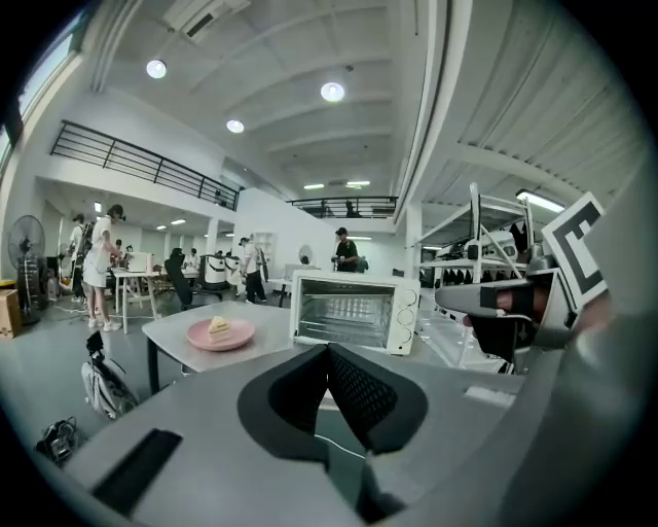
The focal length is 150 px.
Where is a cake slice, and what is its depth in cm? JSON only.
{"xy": [221, 332], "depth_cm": 44.4}
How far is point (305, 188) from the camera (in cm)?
690.6
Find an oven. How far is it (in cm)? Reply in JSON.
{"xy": [355, 312], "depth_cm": 71.5}
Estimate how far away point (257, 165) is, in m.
5.203
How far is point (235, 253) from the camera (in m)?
4.716
